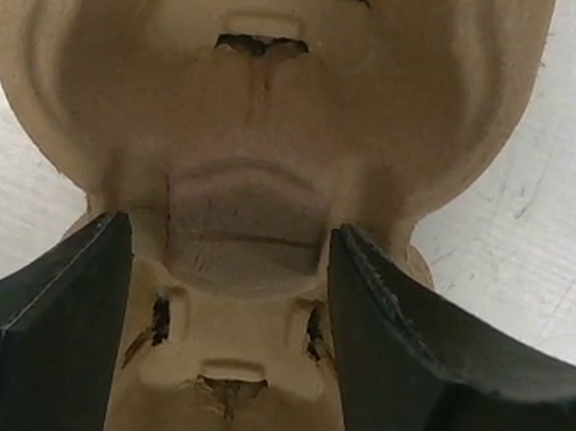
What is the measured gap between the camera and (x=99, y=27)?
13.9 centimetres

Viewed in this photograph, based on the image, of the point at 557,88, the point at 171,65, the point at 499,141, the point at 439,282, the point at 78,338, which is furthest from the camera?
the point at 439,282

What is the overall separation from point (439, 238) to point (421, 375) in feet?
0.520

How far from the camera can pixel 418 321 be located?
0.303 ft

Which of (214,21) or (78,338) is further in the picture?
(214,21)

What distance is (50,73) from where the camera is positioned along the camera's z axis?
129mm

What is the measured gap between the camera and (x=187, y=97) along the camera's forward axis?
0.151 metres

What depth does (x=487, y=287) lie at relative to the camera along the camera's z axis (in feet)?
0.778

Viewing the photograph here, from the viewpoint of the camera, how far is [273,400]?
21.5 cm

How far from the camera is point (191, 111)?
148 millimetres

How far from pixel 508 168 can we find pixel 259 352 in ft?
0.309

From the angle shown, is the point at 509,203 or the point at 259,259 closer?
the point at 259,259

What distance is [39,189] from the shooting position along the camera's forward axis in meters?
0.215

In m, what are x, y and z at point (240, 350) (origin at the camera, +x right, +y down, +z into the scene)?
(-0.014, 0.040, 0.211)

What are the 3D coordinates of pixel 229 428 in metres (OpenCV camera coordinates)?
(-0.017, 0.062, 0.210)

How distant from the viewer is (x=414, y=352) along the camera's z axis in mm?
81

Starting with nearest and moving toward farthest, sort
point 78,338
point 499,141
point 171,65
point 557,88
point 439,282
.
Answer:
1. point 78,338
2. point 499,141
3. point 171,65
4. point 557,88
5. point 439,282

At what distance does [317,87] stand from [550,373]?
9.5 cm

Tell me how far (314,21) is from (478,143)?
51 mm

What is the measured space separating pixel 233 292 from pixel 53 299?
0.061m

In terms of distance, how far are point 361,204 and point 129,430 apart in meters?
0.107

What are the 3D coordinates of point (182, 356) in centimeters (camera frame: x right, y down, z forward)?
(-3.2, 4.2, 21.1)

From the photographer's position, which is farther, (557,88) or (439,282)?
(439,282)
